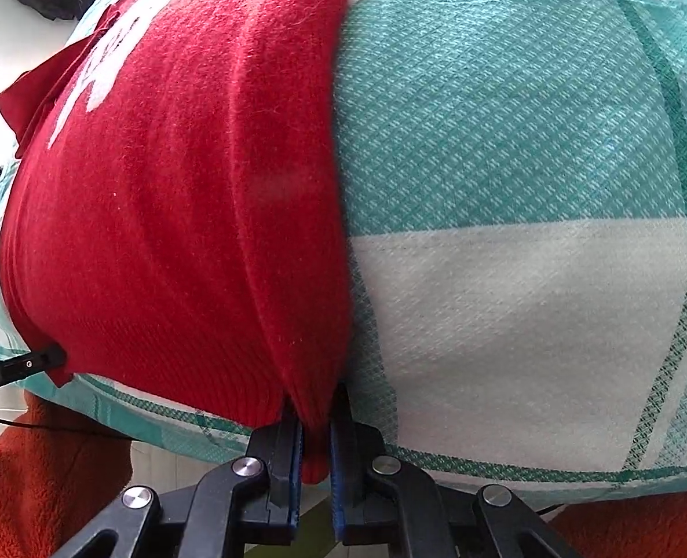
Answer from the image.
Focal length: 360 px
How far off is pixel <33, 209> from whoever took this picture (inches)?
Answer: Maybe 6.2 in.
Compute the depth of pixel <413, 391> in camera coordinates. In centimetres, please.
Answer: Estimated at 8.9 cm.
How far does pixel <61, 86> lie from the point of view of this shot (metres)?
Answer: Pixel <61, 86> sits about 0.241 m away.
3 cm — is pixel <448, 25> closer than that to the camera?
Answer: no
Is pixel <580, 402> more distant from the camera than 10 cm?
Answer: no
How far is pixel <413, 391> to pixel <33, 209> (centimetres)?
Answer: Just about 23.6 cm.
